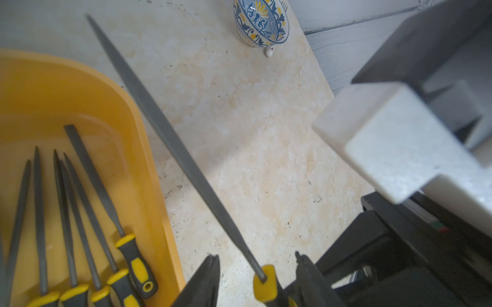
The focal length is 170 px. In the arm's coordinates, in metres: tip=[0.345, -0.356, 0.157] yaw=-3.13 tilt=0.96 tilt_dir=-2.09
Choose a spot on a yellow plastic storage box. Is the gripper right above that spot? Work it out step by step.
Yellow plastic storage box: pixel (143, 159)
Going straight down, the gripper lands at: (181, 238)
Error right in the image ≈ -0.055 m
Error up in the image ≈ 0.066 m
Image right, in the arm's axes = (cos(yaw), sin(yaw)) = (cos(-3.13), sin(-3.13)) = (-1.000, -0.012)
Image up, in the arm's axes = (-sin(yaw), cos(yaw)) = (0.012, -1.000)
Move = error right × image right + error up × image up = -0.055 × (-1.000, -0.012) + 0.066 × (0.012, -1.000) = (0.056, -0.065) m
New position = tip + move = (0.345, -0.356) + (0.056, -0.065) = (0.401, -0.421) m
Distance to move = √(0.056² + (-0.065)²) = 0.086 m
Lined up (within 0.02 m)? 0.086 ≥ 0.02, so no
